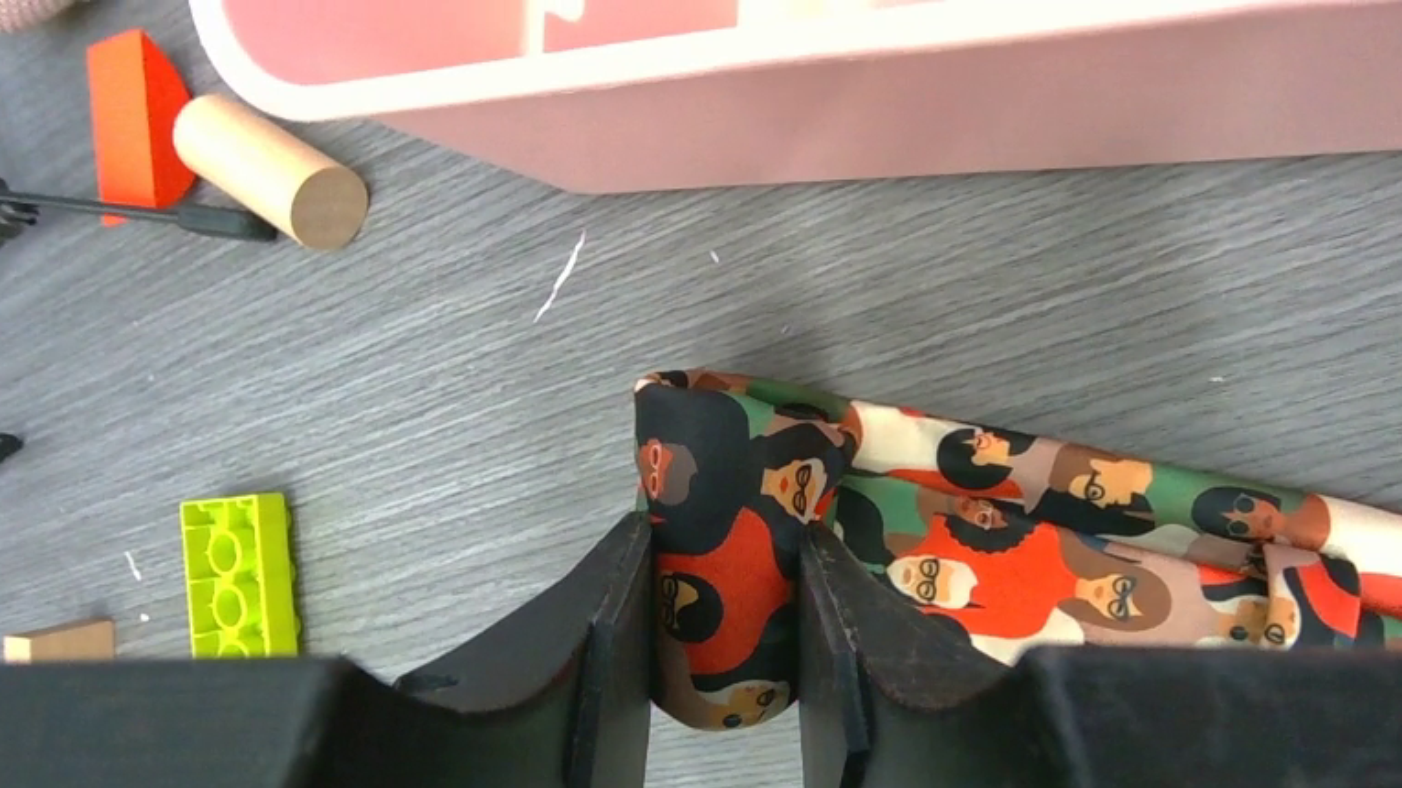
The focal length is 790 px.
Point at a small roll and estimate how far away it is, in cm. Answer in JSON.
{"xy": [257, 164], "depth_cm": 20.7}
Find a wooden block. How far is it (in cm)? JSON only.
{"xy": [79, 640], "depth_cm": 25.6}
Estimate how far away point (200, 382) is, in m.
0.249
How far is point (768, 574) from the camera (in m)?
0.123
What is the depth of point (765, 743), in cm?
18.6
